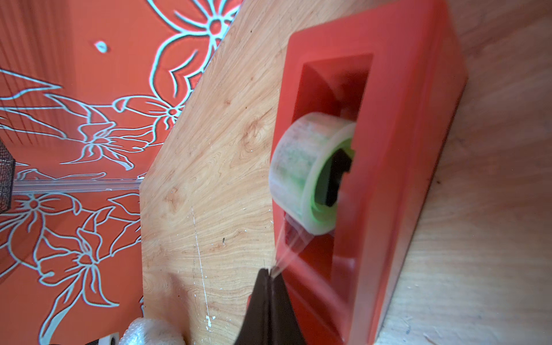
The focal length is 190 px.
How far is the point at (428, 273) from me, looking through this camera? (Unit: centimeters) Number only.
10.1
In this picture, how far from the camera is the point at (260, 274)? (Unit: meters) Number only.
0.086
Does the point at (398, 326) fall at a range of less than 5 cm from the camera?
No.
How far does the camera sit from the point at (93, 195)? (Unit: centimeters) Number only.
73.5
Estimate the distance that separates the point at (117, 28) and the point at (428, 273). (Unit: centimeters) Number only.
41.3
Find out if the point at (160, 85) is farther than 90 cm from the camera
No.
